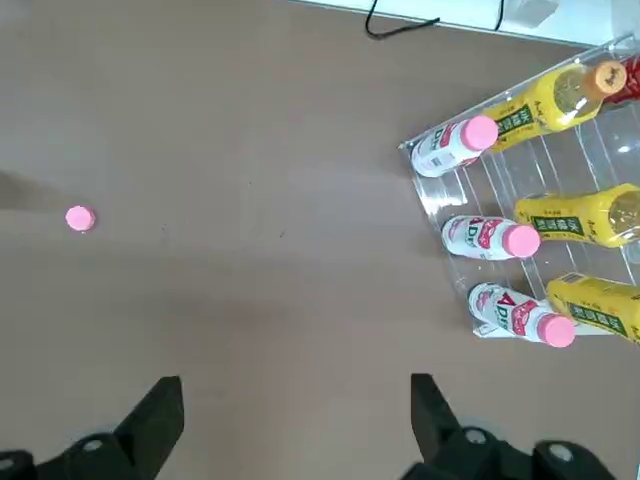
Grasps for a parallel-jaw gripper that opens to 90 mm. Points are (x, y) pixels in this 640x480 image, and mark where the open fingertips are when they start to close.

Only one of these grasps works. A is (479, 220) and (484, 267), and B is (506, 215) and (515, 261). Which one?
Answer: B

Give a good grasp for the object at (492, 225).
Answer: [[500, 264], [506, 212]]

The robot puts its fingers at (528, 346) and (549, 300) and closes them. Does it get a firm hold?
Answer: Yes

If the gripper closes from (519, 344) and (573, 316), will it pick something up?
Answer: Yes

